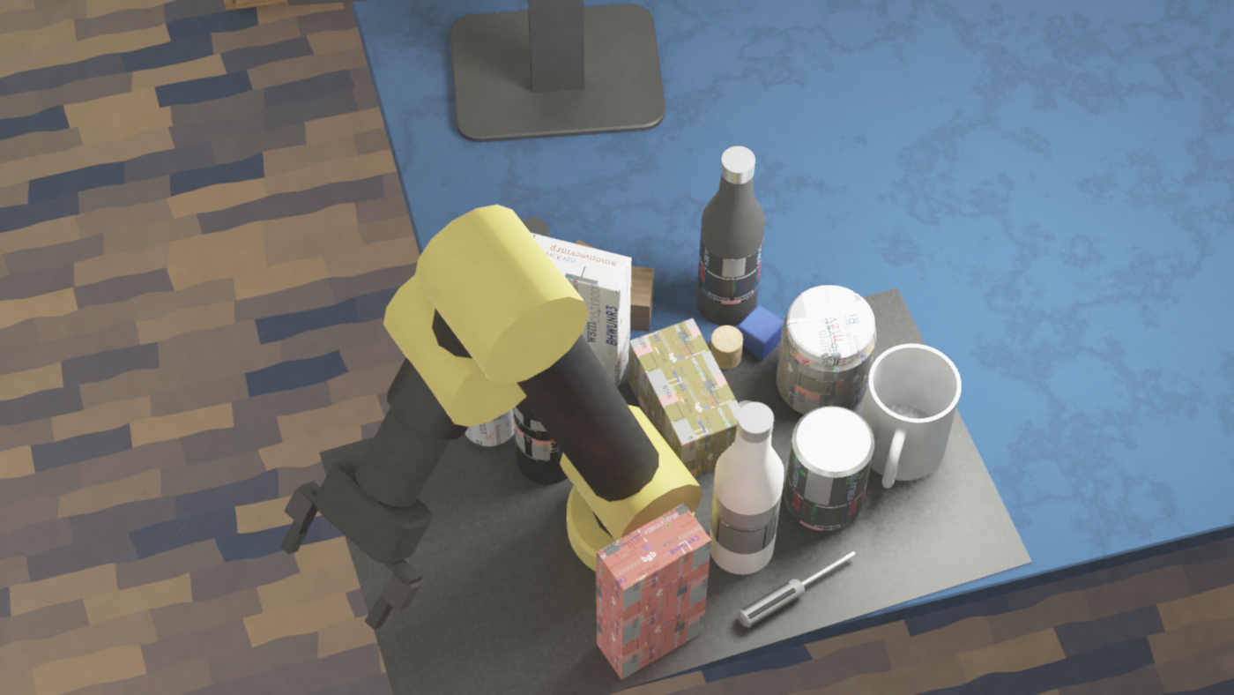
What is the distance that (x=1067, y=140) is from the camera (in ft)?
7.594

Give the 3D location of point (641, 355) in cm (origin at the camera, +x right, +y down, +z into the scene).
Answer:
(2.3, 0.8, 208.1)

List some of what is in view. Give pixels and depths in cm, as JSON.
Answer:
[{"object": "jar", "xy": [826, 349], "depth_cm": 204.2}, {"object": "cube", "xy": [761, 332], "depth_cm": 214.4}]

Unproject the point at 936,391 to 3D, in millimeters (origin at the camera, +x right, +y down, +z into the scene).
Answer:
(301, 41, 2088)

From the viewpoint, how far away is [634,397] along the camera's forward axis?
84.33 inches

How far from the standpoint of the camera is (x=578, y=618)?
2015mm

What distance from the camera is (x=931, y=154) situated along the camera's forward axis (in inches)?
90.71

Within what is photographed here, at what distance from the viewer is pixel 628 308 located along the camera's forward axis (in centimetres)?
208.6

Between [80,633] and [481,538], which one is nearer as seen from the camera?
[481,538]

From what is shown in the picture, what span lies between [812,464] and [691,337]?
19.2 cm

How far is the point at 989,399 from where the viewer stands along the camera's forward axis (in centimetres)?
214.4

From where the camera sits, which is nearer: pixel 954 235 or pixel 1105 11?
pixel 954 235

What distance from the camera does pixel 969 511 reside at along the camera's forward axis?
6.811ft

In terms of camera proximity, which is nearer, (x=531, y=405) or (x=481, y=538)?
(x=531, y=405)

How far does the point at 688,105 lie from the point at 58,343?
44.37 inches

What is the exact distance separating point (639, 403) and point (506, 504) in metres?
0.166

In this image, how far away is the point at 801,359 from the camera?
205.7 centimetres

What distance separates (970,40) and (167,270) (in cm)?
126.1
